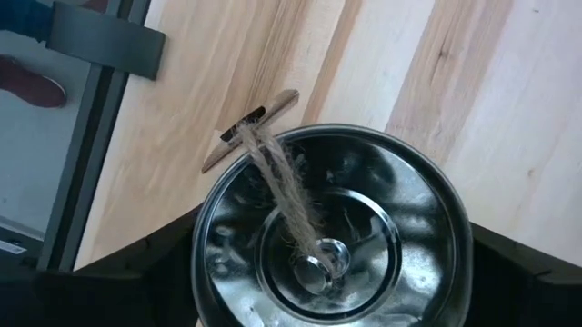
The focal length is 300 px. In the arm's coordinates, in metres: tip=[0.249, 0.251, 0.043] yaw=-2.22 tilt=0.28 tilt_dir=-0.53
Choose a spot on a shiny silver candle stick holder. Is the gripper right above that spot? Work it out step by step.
Shiny silver candle stick holder: at (332, 231)
Going straight down, the gripper lands at: (320, 215)
Offset right in the picture ≈ 0.001 m
Offset up in the picture ≈ 0.004 m
Picture right, in the arm's axes = (cos(yaw), sin(yaw)) = (cos(-2.22), sin(-2.22)) = (-0.605, -0.797)
Picture up, in the arm's axes = (-sin(yaw), cos(yaw)) = (0.797, -0.605)
Move = offset right · picture right + offset up · picture up = 0.001 · (-0.605, -0.797) + 0.004 · (0.797, -0.605) = (0.003, -0.003) m
Goal = tip + move = (0.249, 0.251) + (0.003, -0.003) = (0.252, 0.248) m
Distance to move = √(0.003² + (-0.003)²) = 0.004 m
Lined up (within 0.02 m)? 0.004 < 0.02, so yes
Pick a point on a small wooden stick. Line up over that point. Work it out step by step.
Small wooden stick: at (281, 104)
Going straight down, the gripper lands at: (320, 215)
Offset right in the picture ≈ -0.018 m
Offset up in the picture ≈ 0.047 m
Picture right, in the arm's axes = (cos(yaw), sin(yaw)) = (cos(-2.22), sin(-2.22)) = (-0.605, -0.797)
Picture up, in the arm's axes = (-sin(yaw), cos(yaw)) = (0.797, -0.605)
Move = offset right · picture right + offset up · picture up = -0.018 · (-0.605, -0.797) + 0.047 · (0.797, -0.605) = (0.048, -0.014) m
Goal = tip + move = (0.249, 0.251) + (0.048, -0.014) = (0.297, 0.237) m
Distance to move = √(0.048² + (-0.014)²) = 0.050 m
Lined up before the move (within 0.02 m)? 0.050 ≥ 0.02, so no
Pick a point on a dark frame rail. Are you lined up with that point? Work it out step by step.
Dark frame rail: at (89, 145)
Going straight down, the gripper lands at: (320, 215)
Offset right in the picture ≈ -0.128 m
Offset up in the picture ≈ 0.023 m
Picture right, in the arm's axes = (cos(yaw), sin(yaw)) = (cos(-2.22), sin(-2.22)) = (-0.605, -0.797)
Picture up, in the arm's axes = (-sin(yaw), cos(yaw)) = (0.797, -0.605)
Move = offset right · picture right + offset up · picture up = -0.128 · (-0.605, -0.797) + 0.023 · (0.797, -0.605) = (0.096, 0.088) m
Goal = tip + move = (0.249, 0.251) + (0.096, 0.088) = (0.345, 0.339) m
Distance to move = √(0.096² + 0.088²) = 0.130 m
Lined up (within 0.02 m)? 0.130 ≥ 0.02, so no
